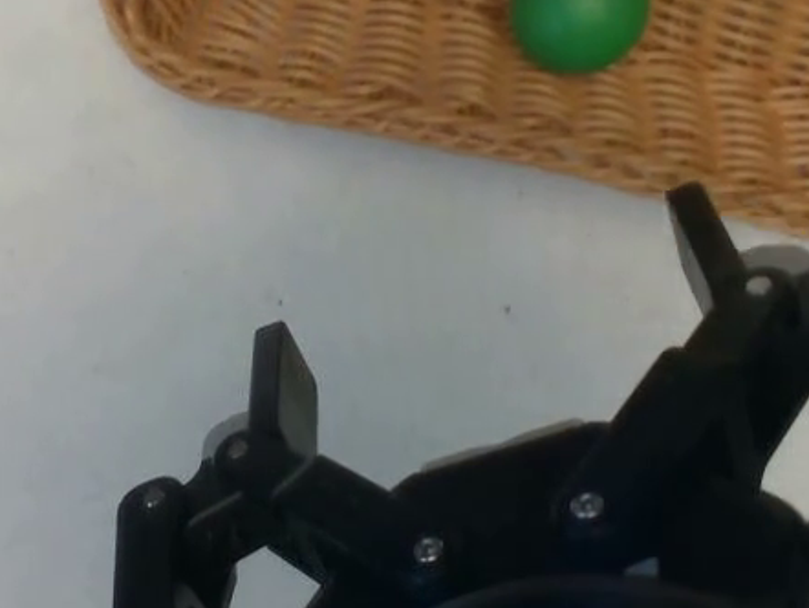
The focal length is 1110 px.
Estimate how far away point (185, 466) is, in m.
0.541
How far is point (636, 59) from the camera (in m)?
0.384
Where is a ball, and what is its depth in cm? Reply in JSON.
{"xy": [579, 21], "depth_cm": 34.7}
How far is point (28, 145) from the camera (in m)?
0.447
